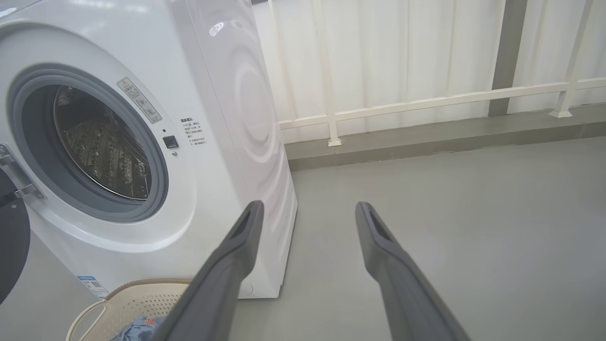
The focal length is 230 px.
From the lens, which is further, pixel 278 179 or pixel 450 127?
pixel 450 127

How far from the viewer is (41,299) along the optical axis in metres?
0.80

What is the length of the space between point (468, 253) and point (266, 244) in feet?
1.86

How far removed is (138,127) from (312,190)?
780 millimetres

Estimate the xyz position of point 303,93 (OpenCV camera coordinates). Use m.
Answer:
(0.007, -0.526, 1.269)

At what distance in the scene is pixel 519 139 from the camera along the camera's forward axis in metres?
1.07

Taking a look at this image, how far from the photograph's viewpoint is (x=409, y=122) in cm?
135.6

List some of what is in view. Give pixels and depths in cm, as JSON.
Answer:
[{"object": "white railing", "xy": [426, 103], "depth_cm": 117.8}]

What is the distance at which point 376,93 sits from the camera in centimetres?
122.2

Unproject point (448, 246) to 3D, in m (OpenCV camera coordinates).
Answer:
(0.433, 0.168, 0.678)

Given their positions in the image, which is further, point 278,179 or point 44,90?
point 278,179

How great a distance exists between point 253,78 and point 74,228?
0.59 metres

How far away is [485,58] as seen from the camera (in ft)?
3.49

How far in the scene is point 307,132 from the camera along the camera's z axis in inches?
55.53

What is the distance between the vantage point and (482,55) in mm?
1061

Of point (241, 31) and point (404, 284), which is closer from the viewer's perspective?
point (404, 284)

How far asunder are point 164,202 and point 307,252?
0.45 m

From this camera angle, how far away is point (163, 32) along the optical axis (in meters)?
0.32
